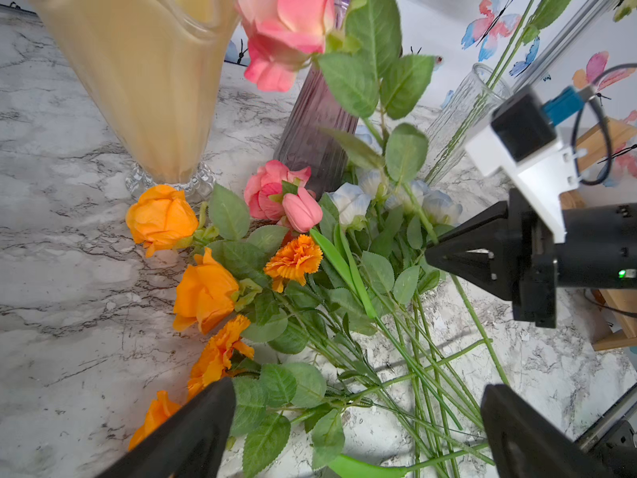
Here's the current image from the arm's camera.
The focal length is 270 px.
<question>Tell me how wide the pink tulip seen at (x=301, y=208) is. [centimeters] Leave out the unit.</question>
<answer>4</answer>
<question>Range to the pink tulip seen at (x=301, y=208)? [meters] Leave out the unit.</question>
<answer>0.29</answer>
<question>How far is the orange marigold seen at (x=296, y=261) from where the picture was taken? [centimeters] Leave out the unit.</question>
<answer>27</answer>
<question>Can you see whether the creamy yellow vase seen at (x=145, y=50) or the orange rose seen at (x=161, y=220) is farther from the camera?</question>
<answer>orange rose</answer>
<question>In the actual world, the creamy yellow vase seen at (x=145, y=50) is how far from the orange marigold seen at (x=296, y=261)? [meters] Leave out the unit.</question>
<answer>0.18</answer>
